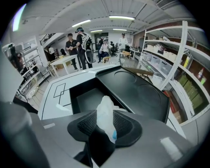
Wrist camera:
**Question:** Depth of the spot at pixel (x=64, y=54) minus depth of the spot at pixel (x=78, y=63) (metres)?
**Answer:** 2.57

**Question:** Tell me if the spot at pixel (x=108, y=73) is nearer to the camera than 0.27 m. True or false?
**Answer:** true

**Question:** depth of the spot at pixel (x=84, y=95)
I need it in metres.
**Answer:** 0.19

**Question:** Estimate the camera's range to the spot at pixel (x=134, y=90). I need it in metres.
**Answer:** 0.13

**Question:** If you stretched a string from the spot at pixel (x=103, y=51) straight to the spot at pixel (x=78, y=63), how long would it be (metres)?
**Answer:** 1.77

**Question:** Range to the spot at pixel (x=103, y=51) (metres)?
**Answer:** 2.49

